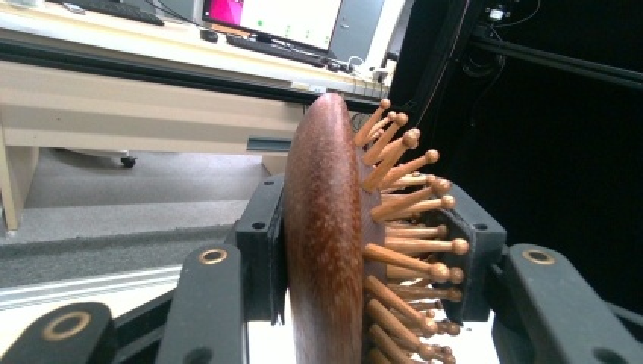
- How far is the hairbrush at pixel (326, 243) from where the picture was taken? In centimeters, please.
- 6.8cm
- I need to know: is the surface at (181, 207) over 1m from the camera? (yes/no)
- yes
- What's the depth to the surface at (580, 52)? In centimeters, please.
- 99.1cm
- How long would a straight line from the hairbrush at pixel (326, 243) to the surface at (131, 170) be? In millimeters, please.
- 1879mm
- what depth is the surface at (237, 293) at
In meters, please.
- 0.062m
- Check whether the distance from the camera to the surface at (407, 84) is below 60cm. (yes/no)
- no
